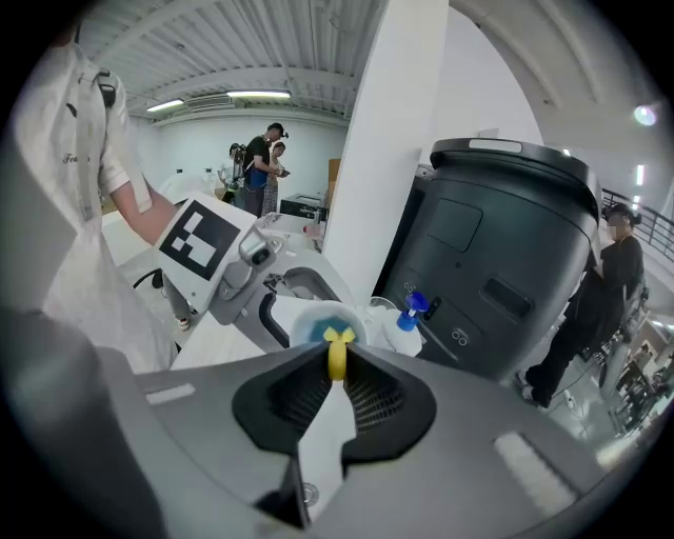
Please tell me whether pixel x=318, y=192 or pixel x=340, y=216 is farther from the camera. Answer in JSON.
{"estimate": "pixel x=318, y=192"}

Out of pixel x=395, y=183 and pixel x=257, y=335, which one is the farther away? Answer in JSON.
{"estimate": "pixel x=395, y=183"}

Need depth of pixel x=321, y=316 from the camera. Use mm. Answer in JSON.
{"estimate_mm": 158}

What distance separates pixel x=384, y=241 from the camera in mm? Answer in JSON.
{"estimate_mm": 568}

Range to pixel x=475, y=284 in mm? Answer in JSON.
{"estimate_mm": 322}

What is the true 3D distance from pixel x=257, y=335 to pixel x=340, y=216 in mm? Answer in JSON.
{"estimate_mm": 443}

